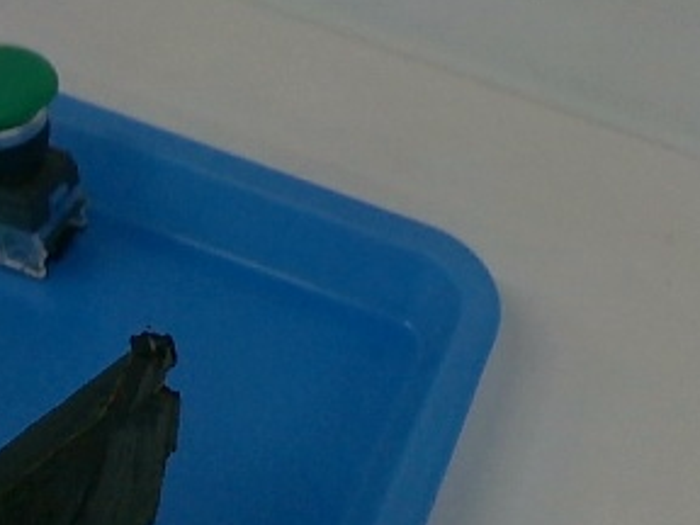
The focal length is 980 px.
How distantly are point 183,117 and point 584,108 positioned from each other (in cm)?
19.3

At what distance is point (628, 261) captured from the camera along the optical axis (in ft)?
1.296

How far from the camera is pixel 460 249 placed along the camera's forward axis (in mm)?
344

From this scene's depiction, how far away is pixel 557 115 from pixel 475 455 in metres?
0.197

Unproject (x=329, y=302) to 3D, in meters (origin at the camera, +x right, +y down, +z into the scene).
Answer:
(-0.006, 0.014, 0.361)

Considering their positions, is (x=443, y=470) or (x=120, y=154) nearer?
(x=443, y=470)

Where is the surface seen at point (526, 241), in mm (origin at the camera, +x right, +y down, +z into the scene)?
(74, -8, 397)

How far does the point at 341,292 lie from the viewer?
36.2cm

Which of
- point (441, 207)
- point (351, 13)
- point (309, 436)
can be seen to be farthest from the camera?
point (351, 13)

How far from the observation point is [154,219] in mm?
374

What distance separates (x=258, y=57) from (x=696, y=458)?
268mm

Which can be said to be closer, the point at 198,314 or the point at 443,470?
the point at 443,470

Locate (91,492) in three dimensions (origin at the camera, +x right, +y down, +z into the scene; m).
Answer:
(-0.021, 0.019, 0.087)

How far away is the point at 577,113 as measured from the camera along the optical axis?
0.466 metres

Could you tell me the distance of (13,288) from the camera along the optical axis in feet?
1.159

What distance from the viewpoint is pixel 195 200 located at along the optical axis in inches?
14.33

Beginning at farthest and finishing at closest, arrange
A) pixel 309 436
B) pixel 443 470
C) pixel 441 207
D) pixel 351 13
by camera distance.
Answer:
pixel 351 13, pixel 441 207, pixel 309 436, pixel 443 470

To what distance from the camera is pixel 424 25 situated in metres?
0.482

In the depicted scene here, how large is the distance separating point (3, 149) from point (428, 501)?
16.8cm

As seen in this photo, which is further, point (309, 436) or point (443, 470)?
point (309, 436)

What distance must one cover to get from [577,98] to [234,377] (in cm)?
23.3

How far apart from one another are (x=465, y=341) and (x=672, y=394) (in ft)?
0.294

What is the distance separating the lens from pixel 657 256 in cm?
40.0
